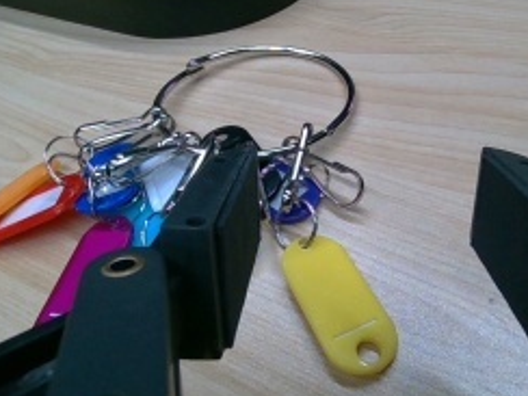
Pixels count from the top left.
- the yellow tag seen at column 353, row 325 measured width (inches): 0.8
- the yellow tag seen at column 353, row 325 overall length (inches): 1.7
